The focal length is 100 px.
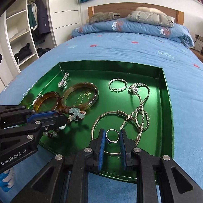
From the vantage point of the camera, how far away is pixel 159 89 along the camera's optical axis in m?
0.17

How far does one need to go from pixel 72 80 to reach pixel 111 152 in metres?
0.19

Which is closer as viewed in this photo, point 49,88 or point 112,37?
point 49,88

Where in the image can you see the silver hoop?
(97,123)

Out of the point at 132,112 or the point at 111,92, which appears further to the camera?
the point at 111,92

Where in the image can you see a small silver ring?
(112, 137)

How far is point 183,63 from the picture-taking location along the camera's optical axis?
286 millimetres

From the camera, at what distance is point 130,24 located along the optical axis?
31.01 inches

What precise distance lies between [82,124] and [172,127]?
130mm

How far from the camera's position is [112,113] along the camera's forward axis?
0.506ft

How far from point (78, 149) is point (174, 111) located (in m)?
0.17

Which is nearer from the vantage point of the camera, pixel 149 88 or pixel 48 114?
pixel 48 114

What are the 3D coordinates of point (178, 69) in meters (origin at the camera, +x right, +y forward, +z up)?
(0.265, 0.243, 0.117)

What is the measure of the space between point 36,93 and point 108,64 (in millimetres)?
203

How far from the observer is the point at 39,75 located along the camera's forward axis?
1.087 ft

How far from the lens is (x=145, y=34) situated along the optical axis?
0.78m

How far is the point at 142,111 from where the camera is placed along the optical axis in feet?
0.46

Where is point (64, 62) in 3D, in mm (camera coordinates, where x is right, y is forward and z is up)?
(-116, 266, 119)

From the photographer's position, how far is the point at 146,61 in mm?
288
